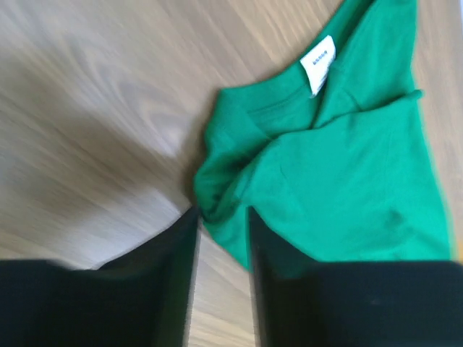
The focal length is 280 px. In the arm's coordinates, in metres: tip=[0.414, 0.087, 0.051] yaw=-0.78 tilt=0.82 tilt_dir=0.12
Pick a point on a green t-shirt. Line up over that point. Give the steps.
Green t-shirt: pixel (331, 166)
Going straight down, the gripper lands at: (199, 194)
Offset right in the image ≈ 0.122 m
Offset up in the image ≈ 0.001 m
Image right, in the arm's axes = (cos(yaw), sin(yaw)) = (cos(-0.78), sin(-0.78)) = (0.711, -0.703)
Image up, in the arm's axes = (-sin(yaw), cos(yaw)) = (0.703, 0.711)
Move = offset right · image right + offset up · image up = 0.122 · (0.711, -0.703) + 0.001 · (0.703, 0.711) = (0.087, -0.085) m
Goal = tip + move = (0.414, 0.087) + (0.087, -0.085) = (0.501, 0.002) m
Distance to move = √(0.087² + (-0.085)²) = 0.122 m
Already lined up (within 0.02 m)? 0.122 ≥ 0.02, so no
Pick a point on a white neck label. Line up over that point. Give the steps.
White neck label: pixel (317, 61)
Going straight down, the gripper lands at: (199, 194)
Offset right in the image ≈ 0.092 m
Offset up in the image ≈ 0.080 m
Image right, in the arm's axes = (cos(yaw), sin(yaw)) = (cos(-0.78), sin(-0.78)) = (0.711, -0.703)
Image up, in the arm's axes = (-sin(yaw), cos(yaw)) = (0.703, 0.711)
Move = offset right · image right + offset up · image up = 0.092 · (0.711, -0.703) + 0.080 · (0.703, 0.711) = (0.122, -0.008) m
Goal = tip + move = (0.414, 0.087) + (0.122, -0.008) = (0.536, 0.079) m
Distance to move = √(0.122² + (-0.008)²) = 0.122 m
Already lined up (within 0.02 m)? 0.122 ≥ 0.02, so no
